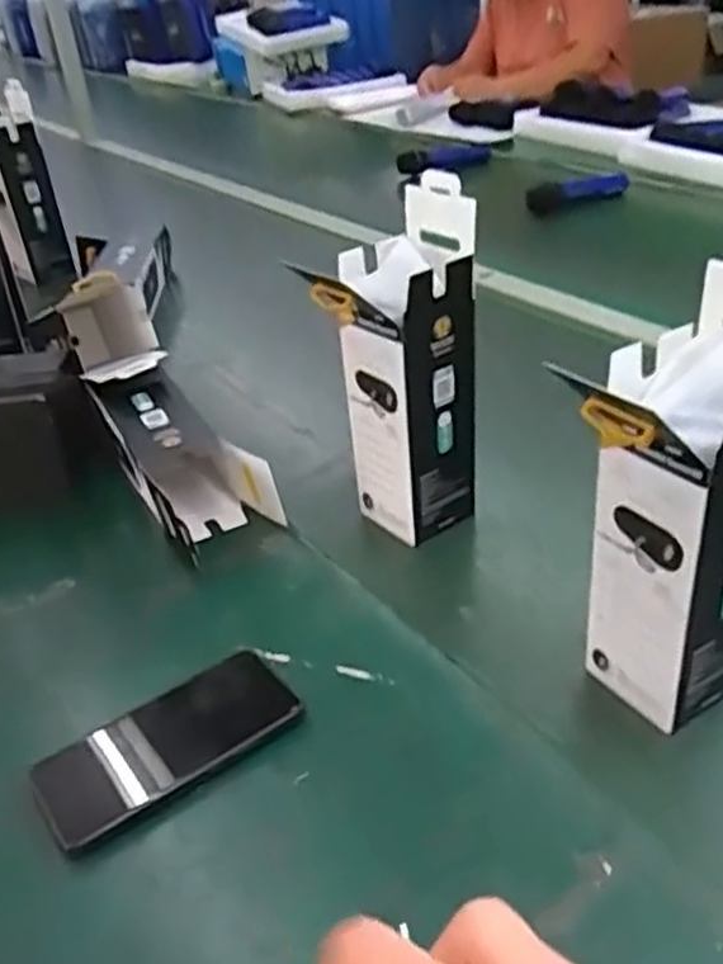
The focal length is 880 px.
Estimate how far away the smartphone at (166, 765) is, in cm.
55.4
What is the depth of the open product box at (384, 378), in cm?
69.5
